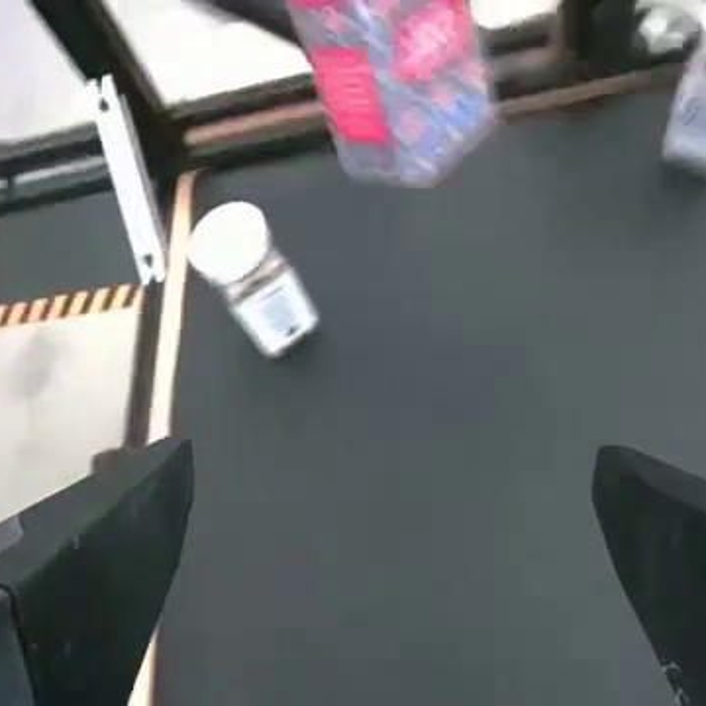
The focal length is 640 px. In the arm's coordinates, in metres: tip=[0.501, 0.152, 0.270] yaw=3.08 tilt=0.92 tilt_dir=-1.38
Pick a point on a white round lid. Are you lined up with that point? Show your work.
White round lid: at (230, 242)
Going straight down, the gripper lands at: (522, 636)
Gap right in the image ≈ -0.129 m
Gap up in the image ≈ 0.201 m
Image right, in the arm's axes = (cos(yaw), sin(yaw)) = (cos(3.08), sin(3.08)) = (-0.998, 0.062)
Image up, in the arm's axes = (-sin(yaw), cos(yaw)) = (-0.062, -0.998)
Move = gap right × image right + gap up × image up = -0.129 × (-0.998, 0.062) + 0.201 × (-0.062, -0.998) = (0.116, -0.209) m
Goal = tip + move = (0.501, 0.152) + (0.116, -0.209) = (0.617, -0.057) m
Distance to move = √(0.116² + (-0.209)²) = 0.239 m
Lined up (within 0.02 m)? 0.239 ≥ 0.02, so no
